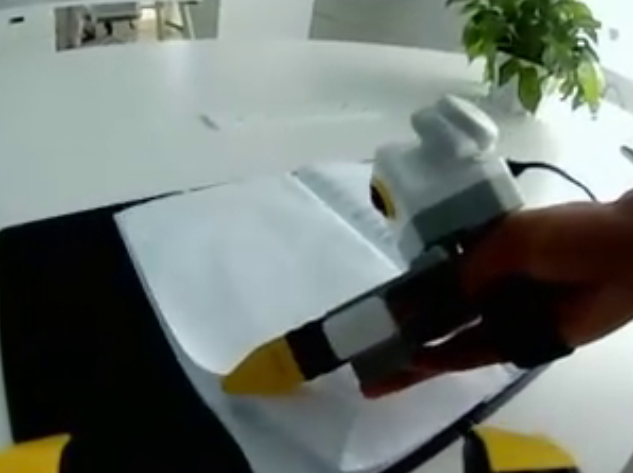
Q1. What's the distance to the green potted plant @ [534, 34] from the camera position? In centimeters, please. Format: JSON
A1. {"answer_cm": 79.2}

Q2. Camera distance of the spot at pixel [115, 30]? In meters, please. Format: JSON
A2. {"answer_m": 3.680}

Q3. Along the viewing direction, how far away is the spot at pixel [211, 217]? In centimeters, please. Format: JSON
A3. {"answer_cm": 38.5}

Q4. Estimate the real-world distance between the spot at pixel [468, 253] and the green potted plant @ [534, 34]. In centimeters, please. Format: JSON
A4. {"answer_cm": 82.9}

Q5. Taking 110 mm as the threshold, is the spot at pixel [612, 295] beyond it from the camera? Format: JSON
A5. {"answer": true}

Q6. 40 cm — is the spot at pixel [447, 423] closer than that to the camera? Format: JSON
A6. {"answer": true}

